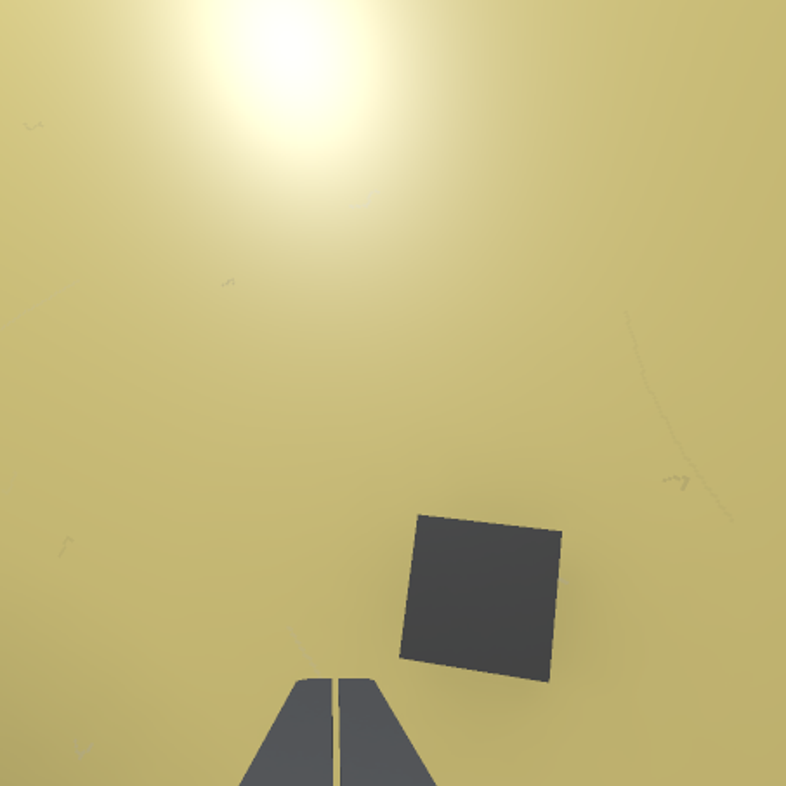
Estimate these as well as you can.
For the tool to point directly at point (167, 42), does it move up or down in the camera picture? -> It has to go up to point at point (167, 42).
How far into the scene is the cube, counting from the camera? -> Close to 10.5 cm.
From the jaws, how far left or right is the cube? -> From here, 1.8 cm right.
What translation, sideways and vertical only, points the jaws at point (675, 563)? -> I'd say 4.7 cm right and 0.4 cm up.
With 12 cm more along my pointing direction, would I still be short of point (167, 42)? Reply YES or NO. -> NO.
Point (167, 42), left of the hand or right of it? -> That's left.
